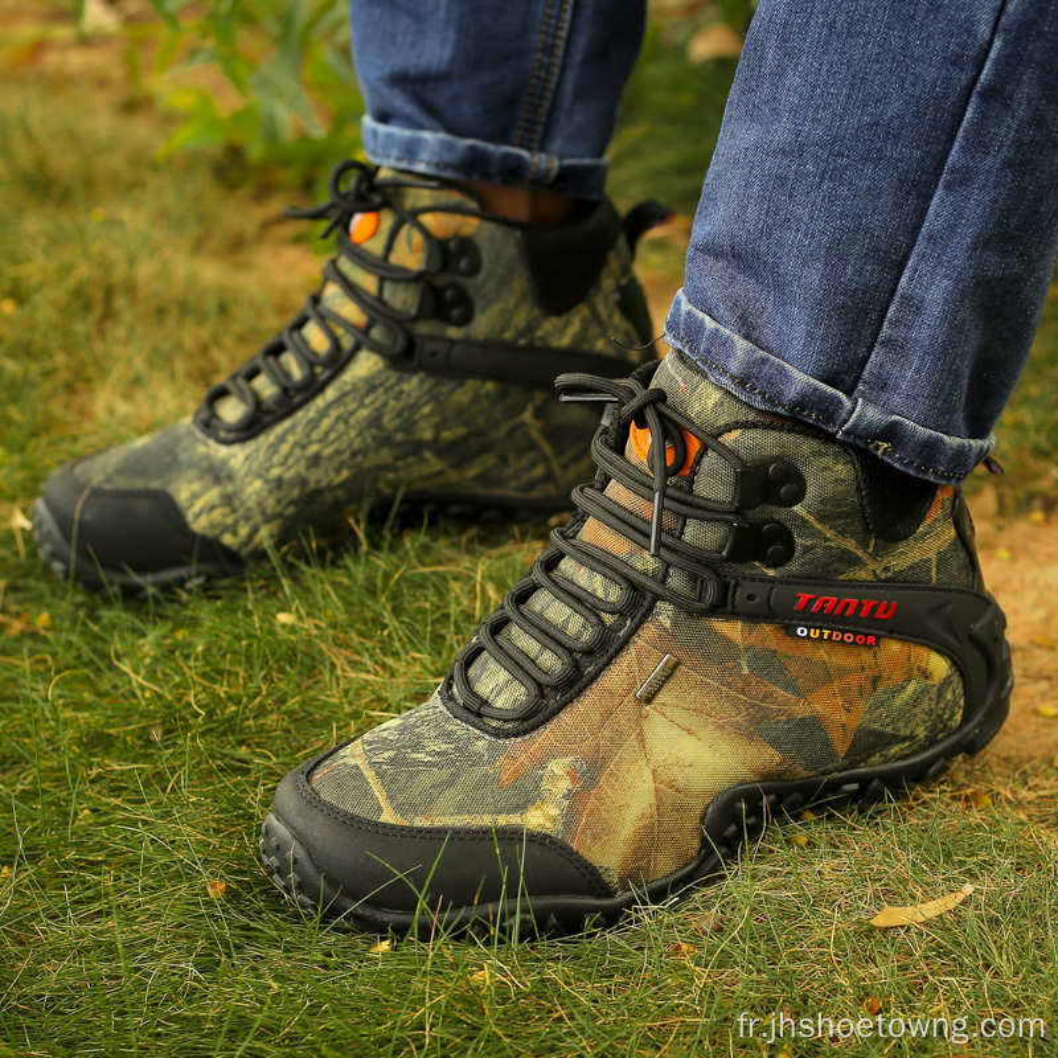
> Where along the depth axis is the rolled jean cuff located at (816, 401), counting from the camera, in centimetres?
56 cm
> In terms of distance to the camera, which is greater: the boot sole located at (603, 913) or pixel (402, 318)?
pixel (402, 318)
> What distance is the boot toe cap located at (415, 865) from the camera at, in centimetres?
58 cm
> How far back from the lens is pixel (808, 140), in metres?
0.54 m
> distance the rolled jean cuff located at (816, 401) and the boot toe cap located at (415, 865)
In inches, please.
9 in
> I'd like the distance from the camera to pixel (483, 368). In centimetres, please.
78 cm
